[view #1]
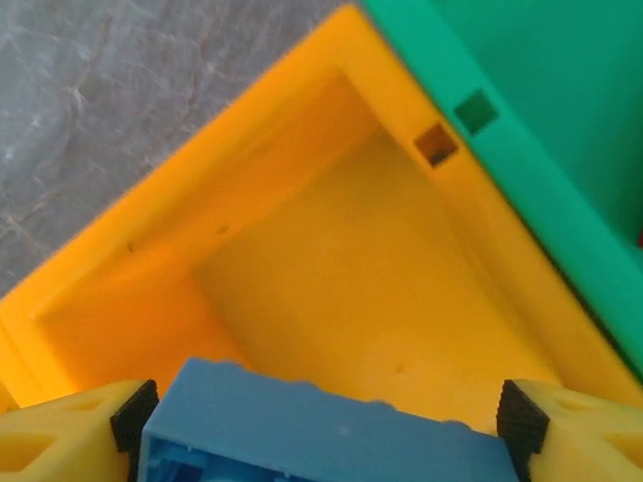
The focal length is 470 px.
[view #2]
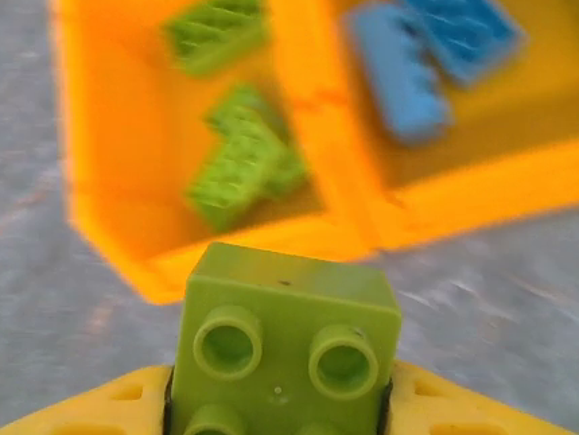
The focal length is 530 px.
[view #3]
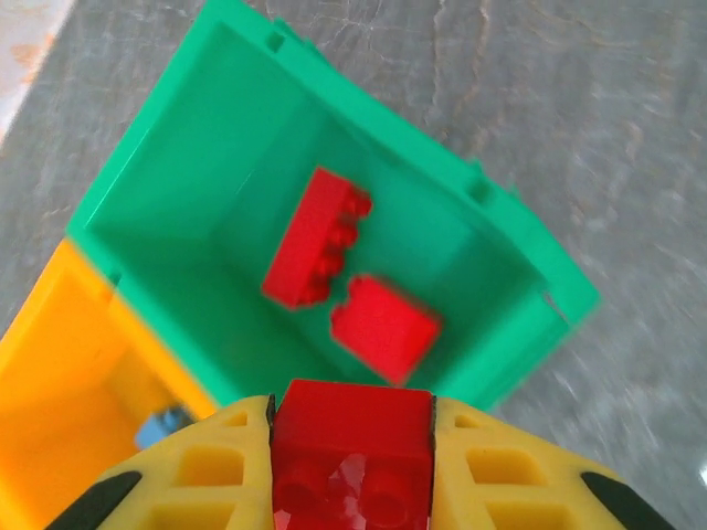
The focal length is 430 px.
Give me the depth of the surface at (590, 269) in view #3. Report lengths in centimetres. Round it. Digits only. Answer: 19
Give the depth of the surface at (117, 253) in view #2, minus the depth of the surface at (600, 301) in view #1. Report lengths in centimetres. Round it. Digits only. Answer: 16
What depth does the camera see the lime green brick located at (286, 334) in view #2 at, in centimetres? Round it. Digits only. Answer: 8
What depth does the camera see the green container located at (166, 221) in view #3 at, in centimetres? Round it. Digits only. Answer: 21
